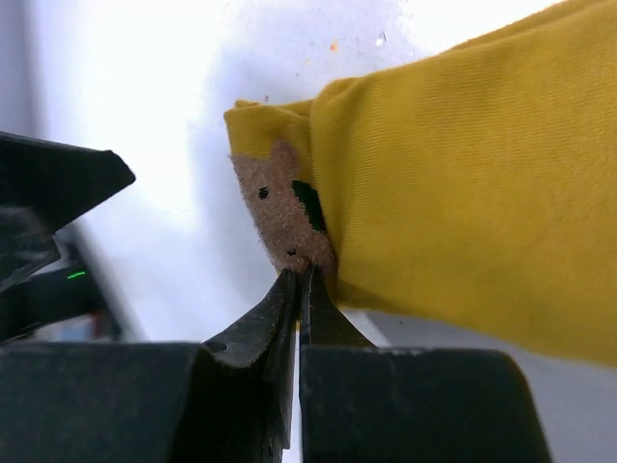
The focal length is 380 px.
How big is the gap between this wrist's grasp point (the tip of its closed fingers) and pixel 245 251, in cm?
6.2

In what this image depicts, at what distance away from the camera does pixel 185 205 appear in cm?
24.2

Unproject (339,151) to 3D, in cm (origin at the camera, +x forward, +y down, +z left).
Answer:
(11.8, -2.4, -0.7)

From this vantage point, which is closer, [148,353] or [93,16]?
[148,353]

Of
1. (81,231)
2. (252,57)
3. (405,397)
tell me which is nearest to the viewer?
(405,397)

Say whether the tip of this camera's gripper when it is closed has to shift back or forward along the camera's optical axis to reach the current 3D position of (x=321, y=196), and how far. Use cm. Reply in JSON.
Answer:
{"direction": "back", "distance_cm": 2.2}

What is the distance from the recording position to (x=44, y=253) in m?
0.092

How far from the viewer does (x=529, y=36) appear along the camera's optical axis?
85 mm

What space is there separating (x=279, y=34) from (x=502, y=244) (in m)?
0.119

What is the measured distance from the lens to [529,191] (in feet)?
0.292

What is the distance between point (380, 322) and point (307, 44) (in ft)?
0.358

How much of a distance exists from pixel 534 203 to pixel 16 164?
0.552 ft

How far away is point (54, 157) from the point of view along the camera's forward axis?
13.8cm

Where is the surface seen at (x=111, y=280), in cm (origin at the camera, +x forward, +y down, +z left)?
(40.1, 5.4, 21.8)

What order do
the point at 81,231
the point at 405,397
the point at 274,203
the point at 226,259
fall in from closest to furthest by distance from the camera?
1. the point at 405,397
2. the point at 274,203
3. the point at 226,259
4. the point at 81,231

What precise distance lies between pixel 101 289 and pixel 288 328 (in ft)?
1.415

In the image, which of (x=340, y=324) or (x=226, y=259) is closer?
(x=340, y=324)

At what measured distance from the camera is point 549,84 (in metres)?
0.083

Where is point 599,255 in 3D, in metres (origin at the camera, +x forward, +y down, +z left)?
(0.083, 0.006, -0.063)

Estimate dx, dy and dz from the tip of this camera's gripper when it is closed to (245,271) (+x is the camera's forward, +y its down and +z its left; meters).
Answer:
(0.056, 0.004, 0.033)

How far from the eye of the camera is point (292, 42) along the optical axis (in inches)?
5.86

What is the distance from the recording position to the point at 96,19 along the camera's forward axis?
0.295 metres

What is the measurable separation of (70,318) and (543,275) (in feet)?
1.599

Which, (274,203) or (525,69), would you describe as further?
(274,203)

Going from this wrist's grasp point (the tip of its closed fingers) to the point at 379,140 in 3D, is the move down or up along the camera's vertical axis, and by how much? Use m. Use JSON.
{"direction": "up", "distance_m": 0.044}

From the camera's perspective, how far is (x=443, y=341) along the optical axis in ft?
0.410

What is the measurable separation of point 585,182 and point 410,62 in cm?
6.1
